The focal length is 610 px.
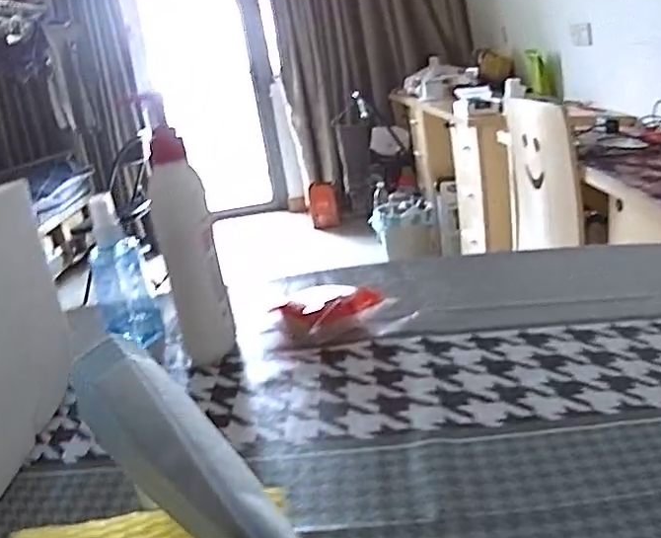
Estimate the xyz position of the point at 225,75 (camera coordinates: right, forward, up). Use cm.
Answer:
(-65.4, 380.9, 129.4)

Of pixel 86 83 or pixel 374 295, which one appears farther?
pixel 86 83

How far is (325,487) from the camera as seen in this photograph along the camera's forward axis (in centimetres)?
28.4

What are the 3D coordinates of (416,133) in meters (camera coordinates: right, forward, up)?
(0.414, 2.848, 0.659)

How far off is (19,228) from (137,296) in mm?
130

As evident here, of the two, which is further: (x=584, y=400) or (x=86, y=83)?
(x=86, y=83)

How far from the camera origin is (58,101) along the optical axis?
10.665ft

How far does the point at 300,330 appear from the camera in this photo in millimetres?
444

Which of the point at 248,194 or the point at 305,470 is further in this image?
the point at 248,194

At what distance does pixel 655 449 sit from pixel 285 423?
210 millimetres

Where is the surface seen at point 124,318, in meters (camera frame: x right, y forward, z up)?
(-0.166, 0.471, -0.036)

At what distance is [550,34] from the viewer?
91.97 inches

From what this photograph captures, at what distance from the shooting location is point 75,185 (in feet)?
11.129

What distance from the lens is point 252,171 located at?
13.148 ft

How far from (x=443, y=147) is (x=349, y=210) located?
106.5 cm

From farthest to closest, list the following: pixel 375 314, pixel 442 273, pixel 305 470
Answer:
pixel 442 273, pixel 375 314, pixel 305 470

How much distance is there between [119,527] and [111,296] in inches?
11.37

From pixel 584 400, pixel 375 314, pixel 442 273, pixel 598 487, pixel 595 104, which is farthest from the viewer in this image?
pixel 595 104

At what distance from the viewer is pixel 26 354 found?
1.171ft

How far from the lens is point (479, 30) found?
132.30 inches

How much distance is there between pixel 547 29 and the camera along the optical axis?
237.4 centimetres

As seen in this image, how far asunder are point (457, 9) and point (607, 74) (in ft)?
6.183

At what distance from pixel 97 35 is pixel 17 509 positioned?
3.822 metres
